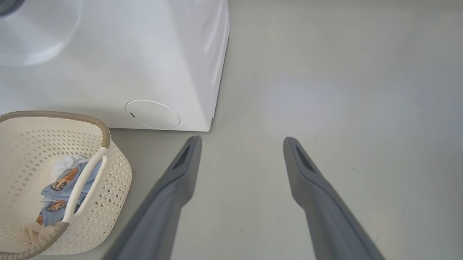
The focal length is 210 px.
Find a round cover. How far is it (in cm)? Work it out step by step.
Position in the image: (152, 114)
Edge pixels: (126, 105), (179, 123)
Span in pixels = sqrt((179 - 126)^2 + (123 - 105)^2) = 56 px
Real span ≈ 10.6 cm
Depth = focal length * real span / span in pixels = 210 * 10.6 / 56 = 39.8 cm
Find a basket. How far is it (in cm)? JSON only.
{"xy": [51, 115], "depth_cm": 36.6}
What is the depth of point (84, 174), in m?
0.264
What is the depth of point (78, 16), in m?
0.245
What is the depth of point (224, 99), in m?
0.525
